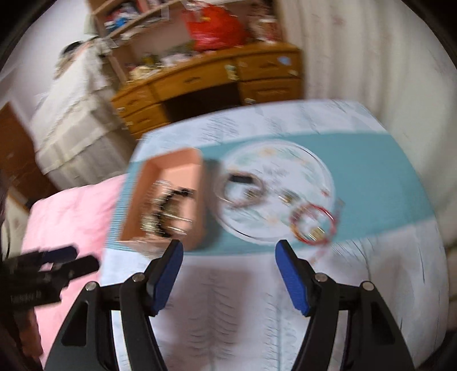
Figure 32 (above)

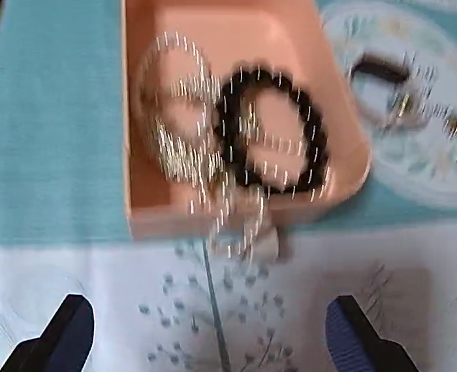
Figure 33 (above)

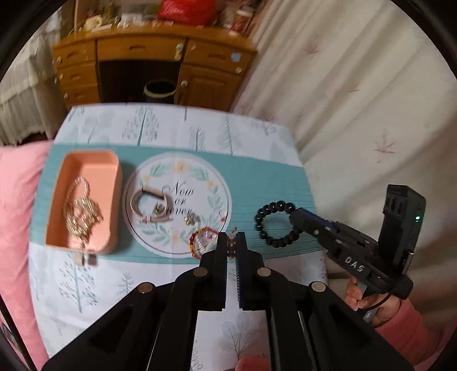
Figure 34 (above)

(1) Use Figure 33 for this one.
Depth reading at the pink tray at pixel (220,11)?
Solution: 29 centimeters
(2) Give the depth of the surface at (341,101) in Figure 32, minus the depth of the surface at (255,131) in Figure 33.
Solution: 12 centimeters
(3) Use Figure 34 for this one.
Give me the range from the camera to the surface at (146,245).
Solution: 26 centimeters
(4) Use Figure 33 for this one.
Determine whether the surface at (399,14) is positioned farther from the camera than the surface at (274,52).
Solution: yes
